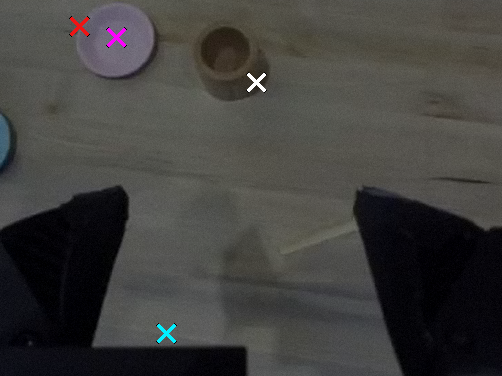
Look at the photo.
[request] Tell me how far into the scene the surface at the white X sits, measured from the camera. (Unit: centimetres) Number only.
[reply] 47.0
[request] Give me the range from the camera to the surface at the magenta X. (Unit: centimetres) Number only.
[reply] 49.7
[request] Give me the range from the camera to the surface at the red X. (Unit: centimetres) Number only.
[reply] 49.3
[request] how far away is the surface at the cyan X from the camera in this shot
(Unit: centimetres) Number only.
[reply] 46.2
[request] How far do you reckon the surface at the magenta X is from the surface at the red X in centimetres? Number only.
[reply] 3.8
